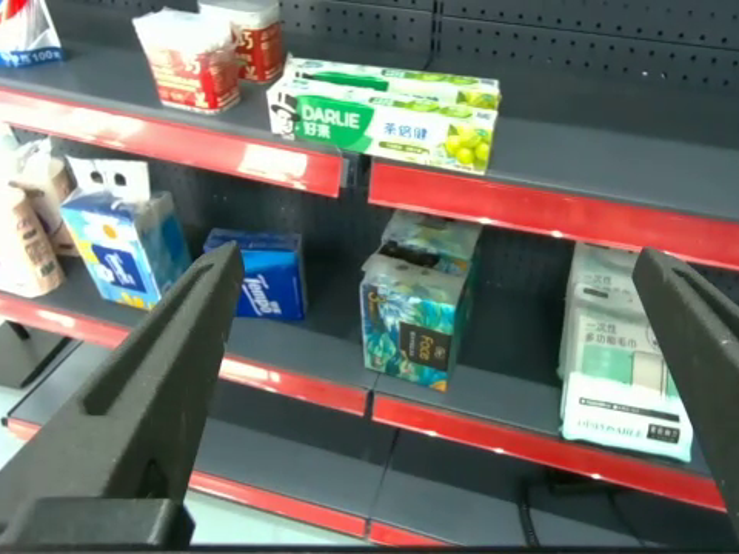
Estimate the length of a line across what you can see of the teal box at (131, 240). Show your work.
Real span ~ 16.7 cm
Edge pixels: (85, 263), (176, 219)
Span in the image = sqrt((176 - 85)**2 + (263 - 219)**2) = 101 px
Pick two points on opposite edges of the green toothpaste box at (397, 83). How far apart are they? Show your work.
Real span ~ 22.0 cm
Edge pixels: (285, 70), (499, 95)
Span in the image = sqrt((499 - 285)**2 + (95 - 70)**2) = 215 px
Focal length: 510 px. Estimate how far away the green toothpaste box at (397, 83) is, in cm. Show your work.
Depth = focal length * real span / span in the image = 510 * 22.0 / 215 = 52.2 cm
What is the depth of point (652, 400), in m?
0.716
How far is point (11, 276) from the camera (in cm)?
88.6
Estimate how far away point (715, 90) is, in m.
0.644
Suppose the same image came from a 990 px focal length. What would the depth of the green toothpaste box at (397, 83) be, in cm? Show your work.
Depth = focal length * real span / span in the image = 990 * 22.0 / 215 = 101.3 cm
